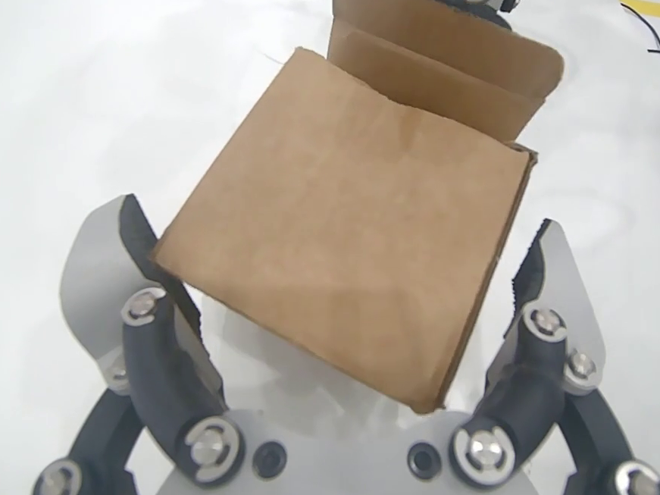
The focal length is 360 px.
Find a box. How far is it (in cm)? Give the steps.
Location: (351, 219)
Edge pixels: (254, 105), (503, 240)
Apparent size = sqrt((503 - 254)^2 + (240 - 105)^2) = 283 px
True size ≈ 8.8 cm
Distance = focal length * true size / apparent size = 360 * 8.8 / 283 = 11.2 cm
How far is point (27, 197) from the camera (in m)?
0.176
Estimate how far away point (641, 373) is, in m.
0.165
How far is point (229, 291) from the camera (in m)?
0.093
